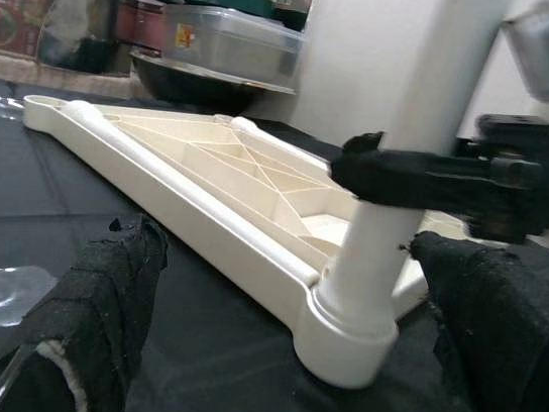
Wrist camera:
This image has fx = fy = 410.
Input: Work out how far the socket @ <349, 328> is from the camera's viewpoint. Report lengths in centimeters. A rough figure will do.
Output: about 22 centimeters
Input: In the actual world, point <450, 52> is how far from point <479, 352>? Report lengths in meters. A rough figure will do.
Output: about 0.15 meters
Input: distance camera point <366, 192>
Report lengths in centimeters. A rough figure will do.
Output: about 19 centimeters
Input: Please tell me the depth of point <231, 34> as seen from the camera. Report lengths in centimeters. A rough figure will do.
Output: about 86 centimeters
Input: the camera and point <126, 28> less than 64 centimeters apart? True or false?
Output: false
